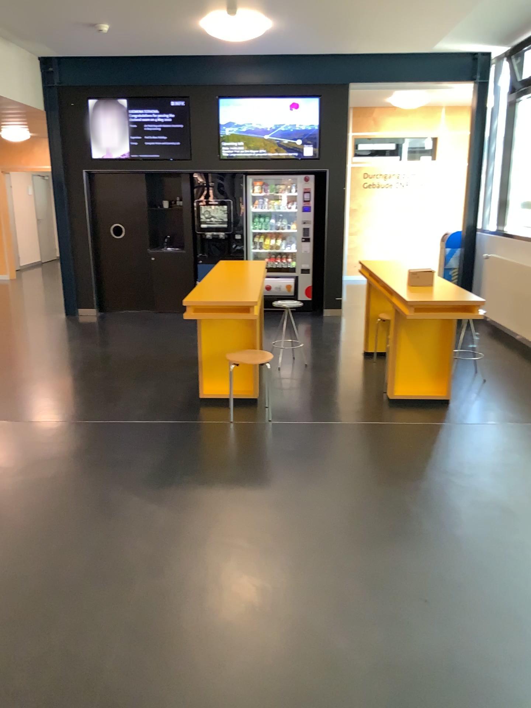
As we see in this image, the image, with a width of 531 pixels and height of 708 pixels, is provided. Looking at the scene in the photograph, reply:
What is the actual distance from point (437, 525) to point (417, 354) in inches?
71.6

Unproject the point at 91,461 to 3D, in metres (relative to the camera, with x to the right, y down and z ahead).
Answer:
(-1.05, 0.70, 3.58)

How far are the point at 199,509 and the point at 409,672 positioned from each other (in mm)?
1360

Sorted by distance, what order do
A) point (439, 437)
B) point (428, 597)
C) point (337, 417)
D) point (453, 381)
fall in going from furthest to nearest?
point (453, 381) → point (337, 417) → point (439, 437) → point (428, 597)

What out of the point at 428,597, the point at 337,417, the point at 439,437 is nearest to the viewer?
the point at 428,597

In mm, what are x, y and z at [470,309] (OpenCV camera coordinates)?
(1395, -247, 3984)

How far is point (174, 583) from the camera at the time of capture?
247 centimetres

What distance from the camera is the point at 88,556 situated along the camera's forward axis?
265 centimetres

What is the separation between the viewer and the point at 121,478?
133 inches

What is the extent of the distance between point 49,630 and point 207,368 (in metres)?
2.59

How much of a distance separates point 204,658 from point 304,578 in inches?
23.1

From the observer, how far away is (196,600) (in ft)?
7.76

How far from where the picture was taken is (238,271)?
4.16 m

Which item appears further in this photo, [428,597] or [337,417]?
[337,417]

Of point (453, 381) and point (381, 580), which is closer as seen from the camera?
point (381, 580)

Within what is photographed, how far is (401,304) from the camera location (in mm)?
4004

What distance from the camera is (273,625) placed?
2.23m

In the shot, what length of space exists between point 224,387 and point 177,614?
8.06ft

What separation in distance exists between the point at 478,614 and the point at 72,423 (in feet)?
9.60

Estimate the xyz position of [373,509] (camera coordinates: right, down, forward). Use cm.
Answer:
(57, 85, 306)

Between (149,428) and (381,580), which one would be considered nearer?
(381,580)

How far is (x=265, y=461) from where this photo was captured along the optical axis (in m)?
3.61

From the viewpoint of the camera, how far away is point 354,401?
15.2 feet
